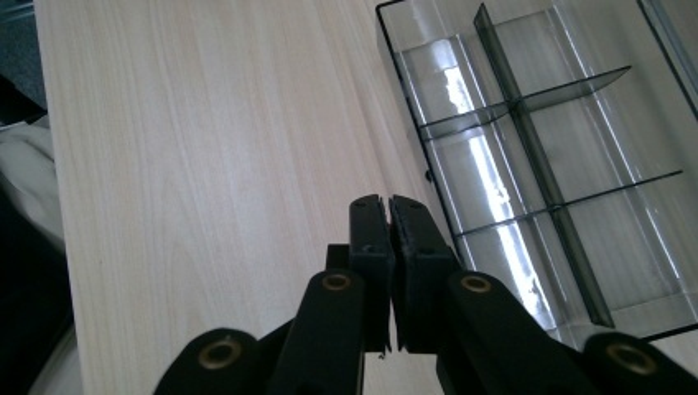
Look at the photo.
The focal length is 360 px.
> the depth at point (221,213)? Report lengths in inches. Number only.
8.3
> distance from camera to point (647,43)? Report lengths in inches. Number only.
8.2
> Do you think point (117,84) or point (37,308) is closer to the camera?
point (117,84)
